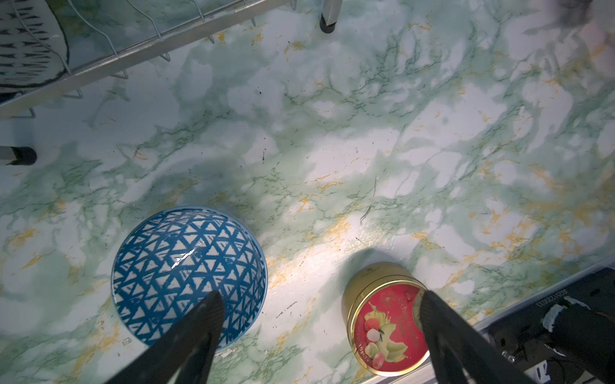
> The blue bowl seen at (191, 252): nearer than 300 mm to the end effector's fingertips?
Yep
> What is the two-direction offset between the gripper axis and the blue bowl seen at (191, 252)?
Left by 117 mm and down by 57 mm
